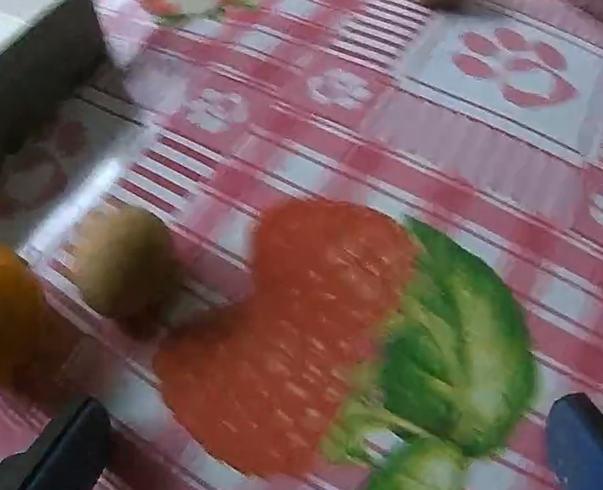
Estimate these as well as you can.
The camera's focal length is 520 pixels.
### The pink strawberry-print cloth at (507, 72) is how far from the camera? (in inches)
approx. 6.6 in

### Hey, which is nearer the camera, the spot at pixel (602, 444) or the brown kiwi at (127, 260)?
the spot at pixel (602, 444)

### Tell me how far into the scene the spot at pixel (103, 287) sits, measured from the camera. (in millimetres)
approx. 114 mm

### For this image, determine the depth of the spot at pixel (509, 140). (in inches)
approx. 6.0 in

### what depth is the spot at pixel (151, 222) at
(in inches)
approx. 4.7 in

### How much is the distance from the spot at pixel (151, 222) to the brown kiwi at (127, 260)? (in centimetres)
approx. 1.1 cm

